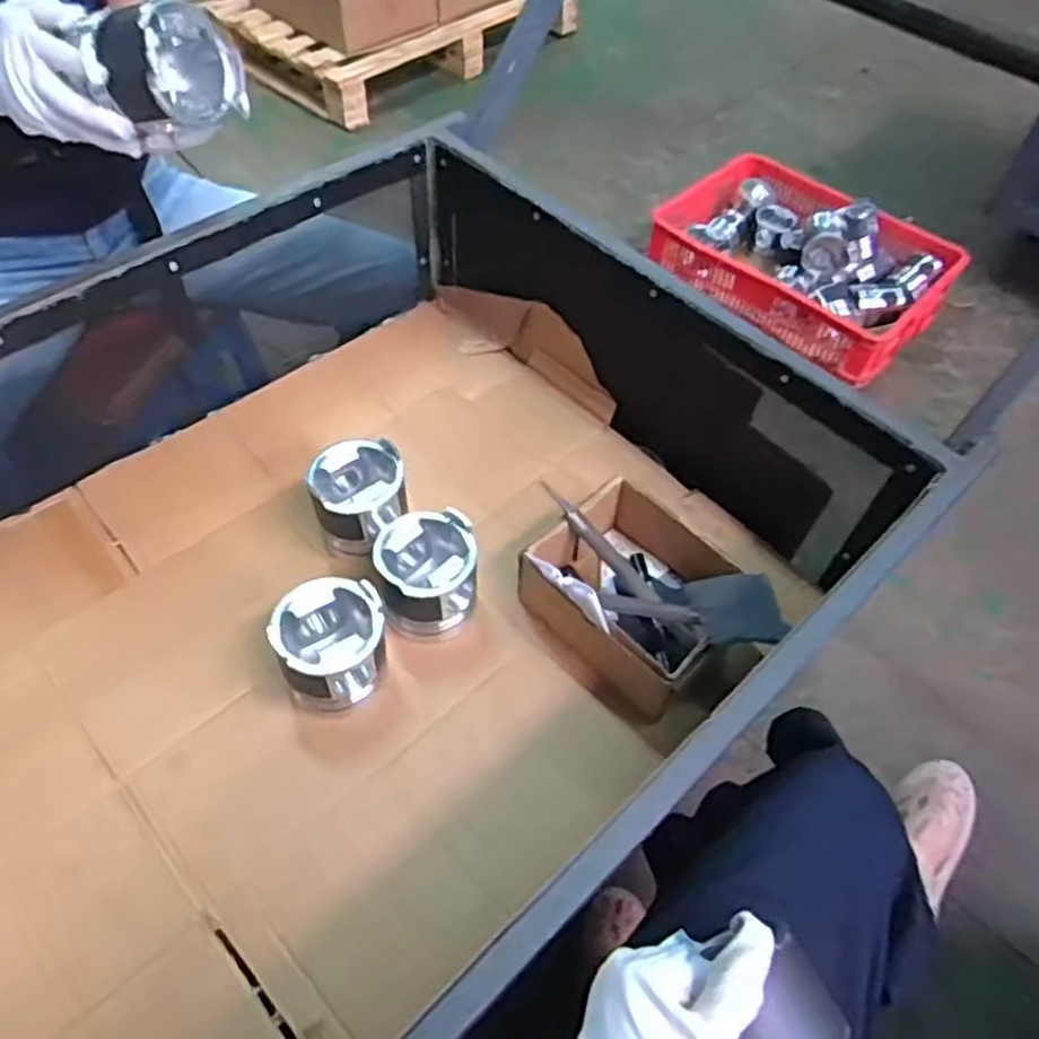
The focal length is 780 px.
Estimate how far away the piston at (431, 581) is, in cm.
80.3
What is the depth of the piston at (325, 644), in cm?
74.7
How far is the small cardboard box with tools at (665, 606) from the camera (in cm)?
78.8
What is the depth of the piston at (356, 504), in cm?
86.2
